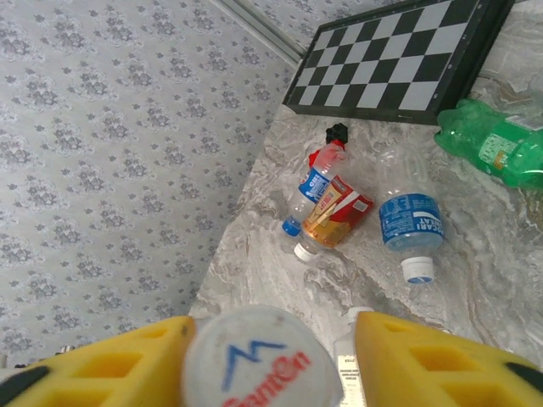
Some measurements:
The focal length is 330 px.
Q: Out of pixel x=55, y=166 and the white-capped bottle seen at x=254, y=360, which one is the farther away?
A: pixel x=55, y=166
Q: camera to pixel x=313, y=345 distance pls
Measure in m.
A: 0.077 m
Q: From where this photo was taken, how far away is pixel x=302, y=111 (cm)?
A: 65.9 cm
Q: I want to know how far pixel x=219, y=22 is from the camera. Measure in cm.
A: 72.1 cm
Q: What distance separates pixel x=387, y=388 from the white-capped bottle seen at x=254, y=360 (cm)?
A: 2.9 cm
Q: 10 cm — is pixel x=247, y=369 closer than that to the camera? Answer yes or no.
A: yes
